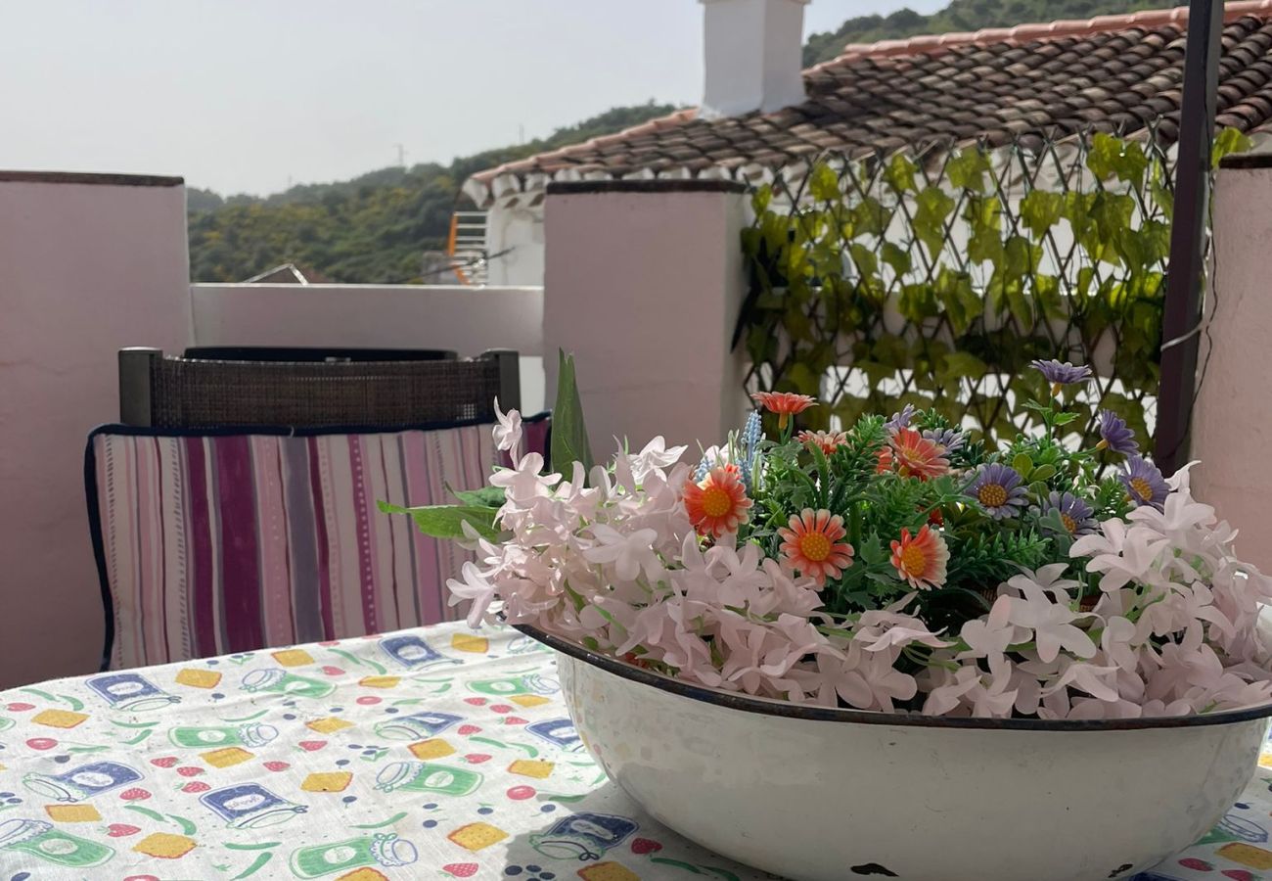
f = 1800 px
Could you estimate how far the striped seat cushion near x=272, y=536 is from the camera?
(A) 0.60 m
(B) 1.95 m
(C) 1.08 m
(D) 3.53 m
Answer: B
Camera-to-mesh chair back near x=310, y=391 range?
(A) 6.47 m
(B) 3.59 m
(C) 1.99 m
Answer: C
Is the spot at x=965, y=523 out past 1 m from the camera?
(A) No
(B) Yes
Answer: B
